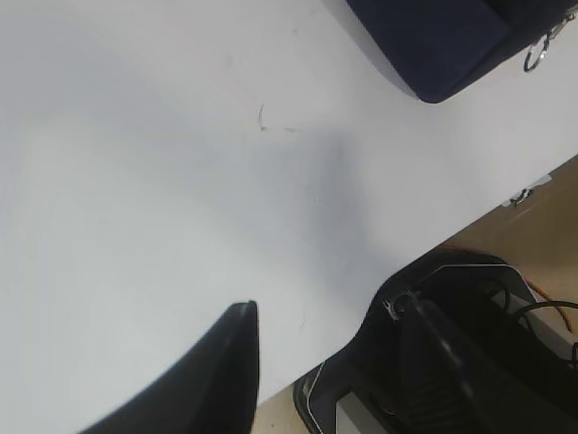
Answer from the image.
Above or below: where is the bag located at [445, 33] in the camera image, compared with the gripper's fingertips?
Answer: Above.
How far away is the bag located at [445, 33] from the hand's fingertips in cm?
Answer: 25 cm.
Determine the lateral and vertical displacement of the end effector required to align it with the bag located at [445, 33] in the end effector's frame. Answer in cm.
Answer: Right 7 cm, up 6 cm.
